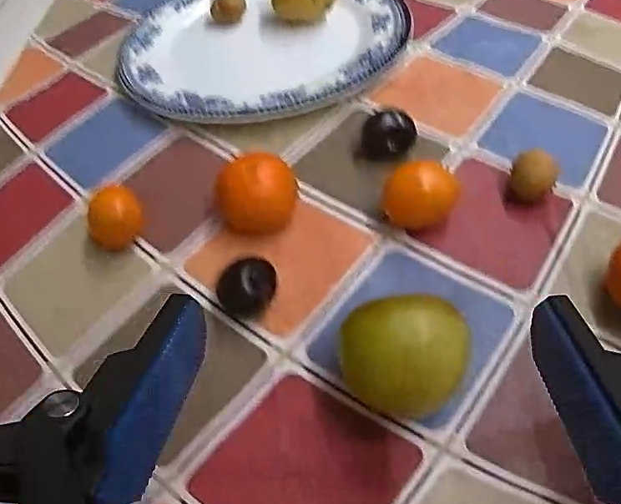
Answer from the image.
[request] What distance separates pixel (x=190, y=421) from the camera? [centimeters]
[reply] The depth is 20 centimeters.
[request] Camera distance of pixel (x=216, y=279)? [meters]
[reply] Maybe 0.24 meters.
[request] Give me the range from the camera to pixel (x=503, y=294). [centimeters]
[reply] It's roughly 22 centimeters from the lens.
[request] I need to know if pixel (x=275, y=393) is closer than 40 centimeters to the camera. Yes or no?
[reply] Yes
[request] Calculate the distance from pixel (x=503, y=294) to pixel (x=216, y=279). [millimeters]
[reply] I get 132 millimeters.
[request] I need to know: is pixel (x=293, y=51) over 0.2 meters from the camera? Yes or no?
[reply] Yes
